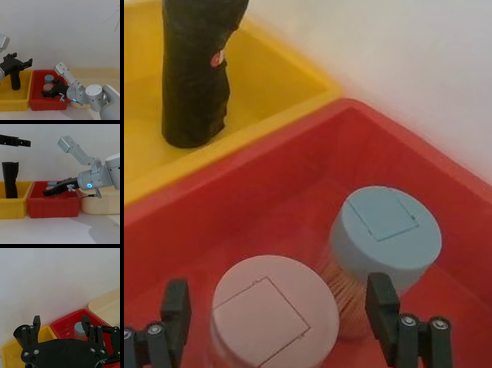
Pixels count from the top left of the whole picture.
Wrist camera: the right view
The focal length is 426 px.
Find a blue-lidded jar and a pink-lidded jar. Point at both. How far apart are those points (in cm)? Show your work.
Blue-lidded jar: pixel (386, 235), depth ~ 19.7 cm
Pink-lidded jar: pixel (264, 324), depth ~ 15.6 cm
Offset across the image ~ 6.4 cm
Depth offset = 19.7 - 15.6 = 4.1 cm
Distance = sqrt(offset across the image**2 + depth offset**2) = sqrt(6.4**2 + 4.1**2) = 7.6 cm
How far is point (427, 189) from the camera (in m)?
0.28
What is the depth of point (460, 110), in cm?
28.7
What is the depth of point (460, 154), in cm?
29.7
